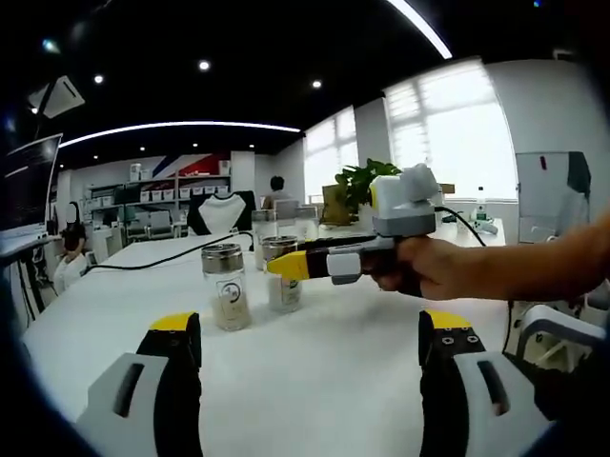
What's the front-to-back distance from the surface at (396,91) to the surface at (236,152), relative to the camera?
[a] 5.25 metres [b] 2.68 metres [c] 10.28 metres
Answer: b
Compute the depth of the surface at (460,176) in camera coordinates.
[a] 2.61 metres [b] 1.75 metres [c] 0.79 metres [d] 1.17 metres
Answer: b
Now find how far the surface at (211,181) is from the surface at (460,176).
[a] 3.05 metres [b] 5.04 metres
Answer: b
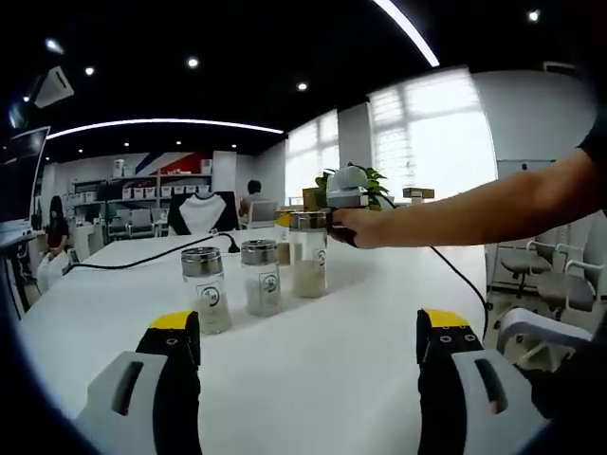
What's the front-to-back distance from the surface at (341,246) to the surface at (156,187), relative to the camera?
[a] 2.95 metres [b] 0.31 metres [c] 1.40 metres [d] 0.66 metres
Answer: a
Compute the depth of the surface at (154,239) in camera coordinates.
[a] 0.78 metres [b] 1.54 metres
Answer: a
Now find how far the surface at (165,289) is from the surface at (436,138).
[a] 2.64 metres [b] 4.67 metres [c] 8.26 metres [d] 1.49 metres
Answer: a
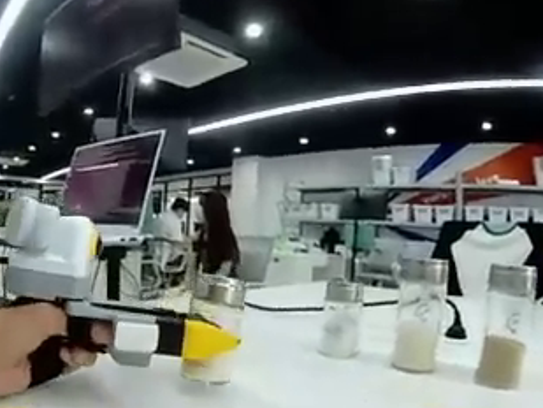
What's the front-to-back distance from the surface at (427,65) to the surface at (405,182), relative to the camera?
[a] 3.26 metres [b] 7.04 metres [c] 1.51 metres
Answer: c
Compute the depth of the surface at (368,69) in camera coordinates.
[a] 2.32 metres [b] 6.74 metres [c] 11.50 metres [d] 3.95 metres
Answer: d
Now find how far the surface at (405,182) is from the surface at (427,65).
[a] 1.95 metres [b] 4.03 metres
Answer: a
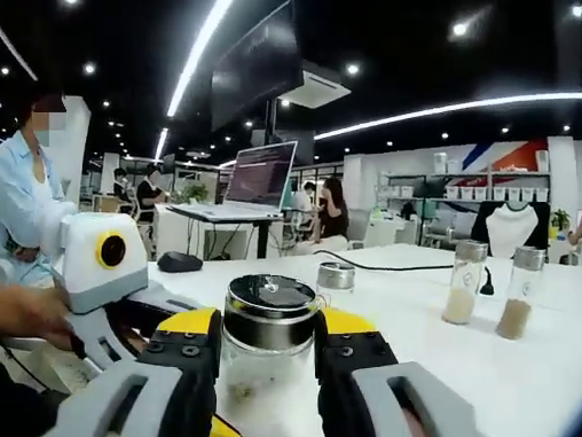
What's the front-to-back distance from the surface at (242,304) to the surface at (417,225), relative to the camera?
[a] 3.77 metres [b] 7.79 metres [c] 5.42 metres [d] 11.20 metres
Answer: a
Compute the depth of the surface at (117,153) in camera coordinates.
[a] 2.07 metres [b] 7.84 metres [c] 5.03 metres [d] 3.23 metres
Answer: c
Now find how far the surface at (325,170) is from the surface at (117,153).
[a] 2.88 metres [b] 5.54 metres [c] 10.66 metres [d] 20.51 metres
Answer: b
